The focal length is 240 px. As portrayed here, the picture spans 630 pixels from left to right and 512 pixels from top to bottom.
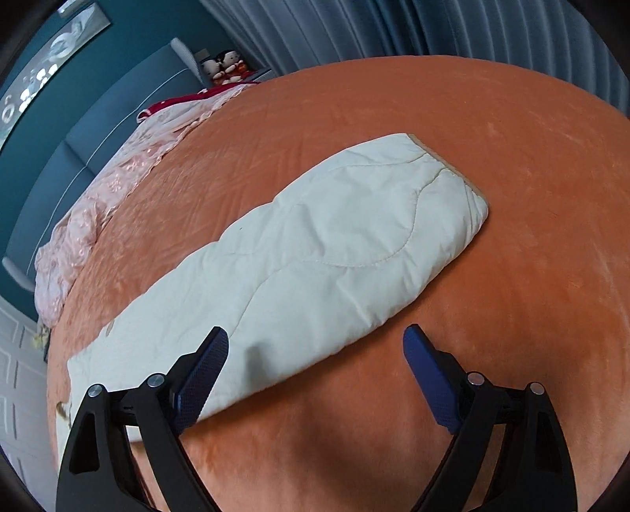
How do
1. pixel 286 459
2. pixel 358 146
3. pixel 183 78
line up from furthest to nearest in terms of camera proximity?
pixel 183 78
pixel 358 146
pixel 286 459

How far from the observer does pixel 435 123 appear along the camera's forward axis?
0.720 ft

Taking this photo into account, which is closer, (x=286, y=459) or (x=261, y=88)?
(x=286, y=459)

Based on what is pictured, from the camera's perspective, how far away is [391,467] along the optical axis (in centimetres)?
9.1

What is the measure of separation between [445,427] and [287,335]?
0.331ft

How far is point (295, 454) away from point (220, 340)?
0.085 metres

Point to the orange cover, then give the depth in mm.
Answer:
(512, 275), 114 mm

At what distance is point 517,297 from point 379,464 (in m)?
0.121

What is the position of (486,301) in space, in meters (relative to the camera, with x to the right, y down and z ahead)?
(0.099, 0.021, 0.116)

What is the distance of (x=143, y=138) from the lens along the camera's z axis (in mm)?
856

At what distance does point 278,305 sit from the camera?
0.141 meters

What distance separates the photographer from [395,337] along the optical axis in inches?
5.15

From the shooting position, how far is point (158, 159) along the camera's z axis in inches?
34.16

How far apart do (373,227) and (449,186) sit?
5.9cm

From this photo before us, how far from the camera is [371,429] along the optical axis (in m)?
0.108

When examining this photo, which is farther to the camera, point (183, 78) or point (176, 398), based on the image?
point (183, 78)

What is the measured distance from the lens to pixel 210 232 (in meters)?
0.279

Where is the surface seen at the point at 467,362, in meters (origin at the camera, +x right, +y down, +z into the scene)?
(0.080, 0.052, 0.105)
